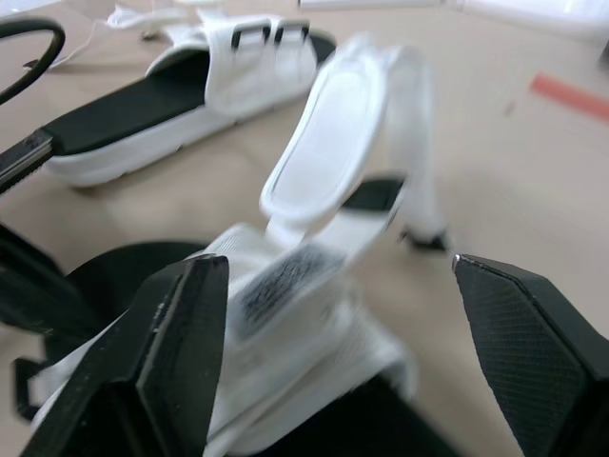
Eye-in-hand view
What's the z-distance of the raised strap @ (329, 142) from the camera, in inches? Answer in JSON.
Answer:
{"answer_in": 6.6}
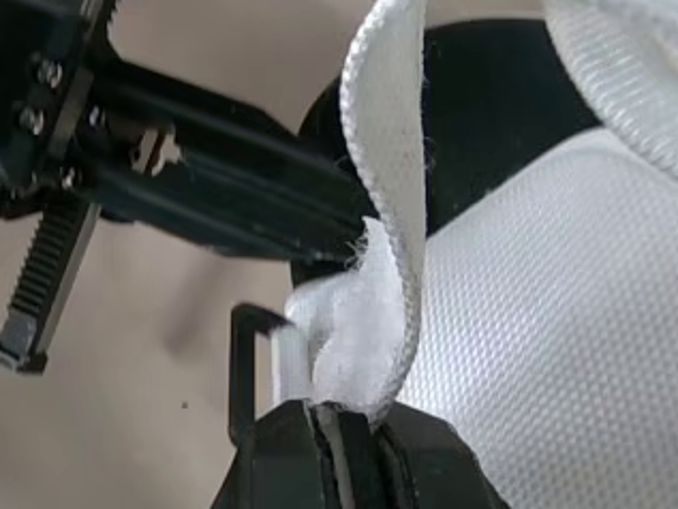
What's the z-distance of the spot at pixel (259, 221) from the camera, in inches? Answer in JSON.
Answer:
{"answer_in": 6.6}
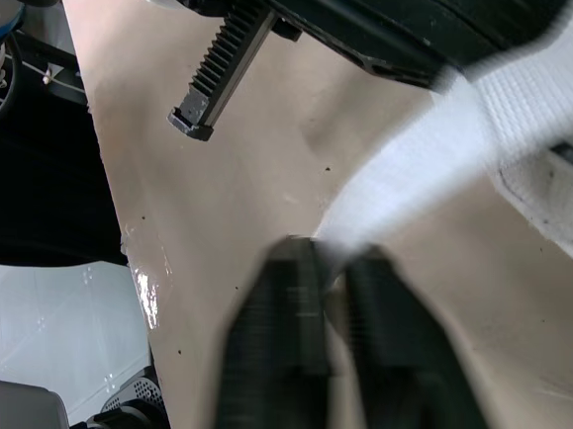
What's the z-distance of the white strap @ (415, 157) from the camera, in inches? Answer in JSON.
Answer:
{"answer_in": 2.6}
